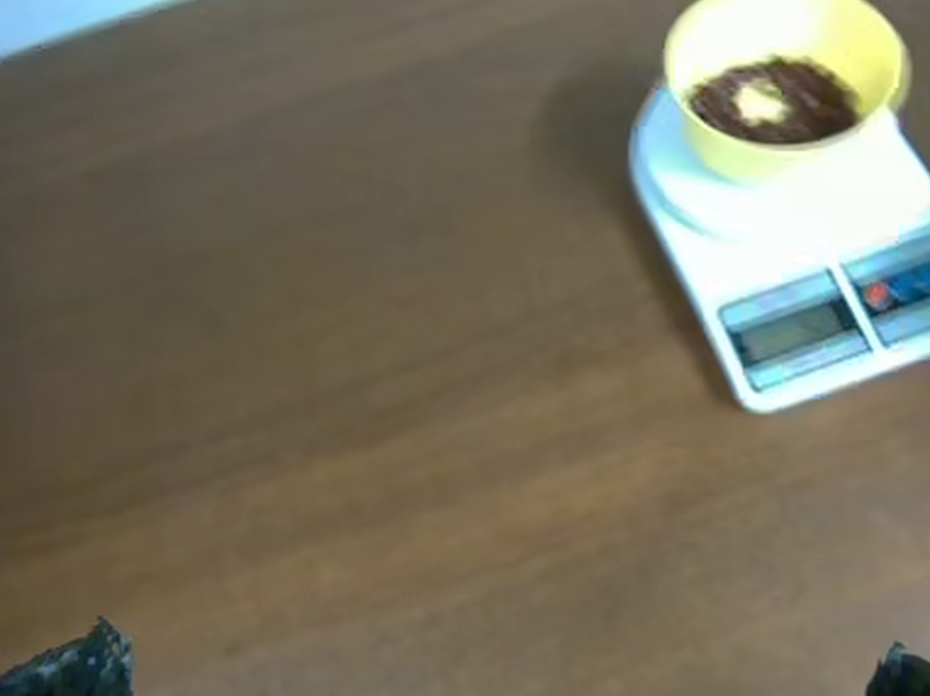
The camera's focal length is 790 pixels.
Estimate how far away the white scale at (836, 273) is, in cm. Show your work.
Real size ~ 15.4 cm
Edges: (683, 282), (921, 165)
Size in pixels = sqrt((921 - 683)**2 + (282 - 165)**2) = 265 px
Depth = focal length * real size / size in pixels = 790 * 15.4 / 265 = 45.9 cm
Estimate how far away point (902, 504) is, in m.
0.397
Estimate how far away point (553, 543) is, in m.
0.409
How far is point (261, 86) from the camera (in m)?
0.567
